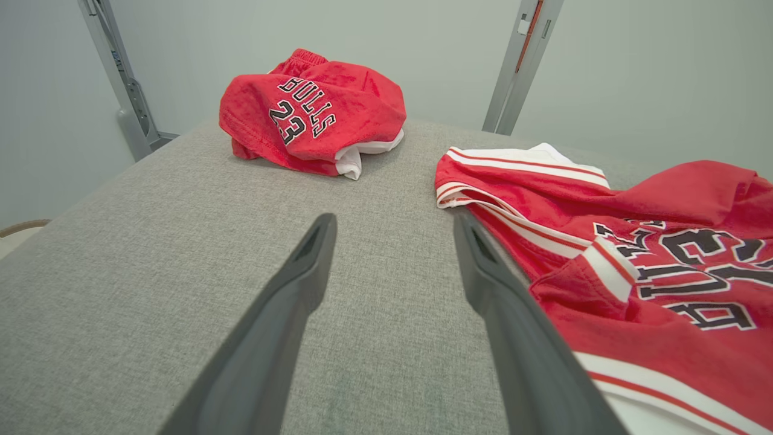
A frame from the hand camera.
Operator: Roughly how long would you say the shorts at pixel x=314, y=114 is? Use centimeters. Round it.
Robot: End to end, the shorts at pixel x=314, y=114 spans about 18 cm.
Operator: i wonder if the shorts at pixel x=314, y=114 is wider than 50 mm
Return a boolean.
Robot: True
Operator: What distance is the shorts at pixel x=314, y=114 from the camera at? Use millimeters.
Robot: In camera coordinates, the shorts at pixel x=314, y=114 has a depth of 273 mm.
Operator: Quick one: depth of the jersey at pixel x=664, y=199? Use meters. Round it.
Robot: From where the picture was taken, the jersey at pixel x=664, y=199 is about 0.25 m away.
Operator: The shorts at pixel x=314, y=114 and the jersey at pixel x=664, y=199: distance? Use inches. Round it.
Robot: The direct distance between the shorts at pixel x=314, y=114 and the jersey at pixel x=664, y=199 works out to 13 in.
